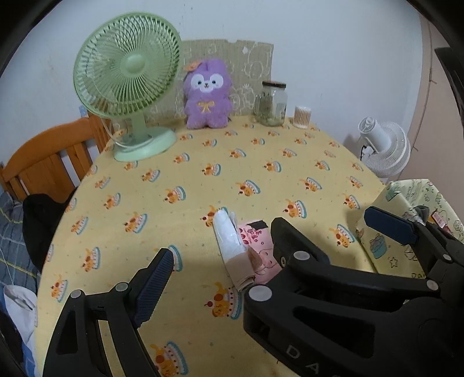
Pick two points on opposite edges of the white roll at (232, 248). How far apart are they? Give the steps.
Physical size: about 2.8 cm
Edge pixels: (220, 253), (245, 244)
Size in pixels = sqrt((245 - 220)^2 + (253 - 244)^2) = 27 px
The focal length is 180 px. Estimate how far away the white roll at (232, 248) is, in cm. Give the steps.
Depth = focal length * physical size / size in pixels = 180 * 2.8 / 27 = 18.7 cm
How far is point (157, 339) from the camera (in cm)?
12.5
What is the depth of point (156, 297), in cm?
8.2
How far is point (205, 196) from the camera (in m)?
0.272
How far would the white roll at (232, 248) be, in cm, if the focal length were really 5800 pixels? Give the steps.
Depth = focal length * physical size / size in pixels = 5800 * 2.8 / 27 = 601.5 cm
